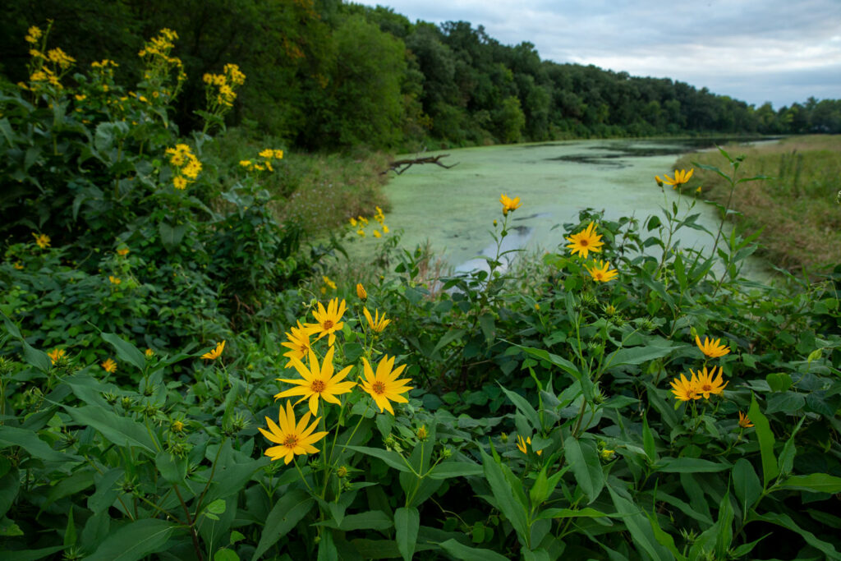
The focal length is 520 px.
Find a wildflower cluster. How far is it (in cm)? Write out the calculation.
Location: (327, 379)
Opposite edges: (270, 457), (378, 310)
Apparent size = sqrt((378 - 270)^2 + (457 - 310)^2) = 182 px
Actual size: about 18.6 cm
Distance from the camera = focal length * actual size / apparent size = 520 * 18.6 / 182 = 53.1 cm
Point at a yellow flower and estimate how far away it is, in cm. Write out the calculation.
Location: (318, 381)
Opposite edges: (274, 396), (355, 382)
Apparent size = sqrt((355 - 274)^2 + (396 - 382)^2) = 82 px
Actual size: about 8.2 cm
Distance from the camera = focal length * actual size / apparent size = 520 * 8.2 / 82 = 52.0 cm
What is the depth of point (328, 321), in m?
0.617
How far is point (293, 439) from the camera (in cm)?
50.3
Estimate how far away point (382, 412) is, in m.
0.595
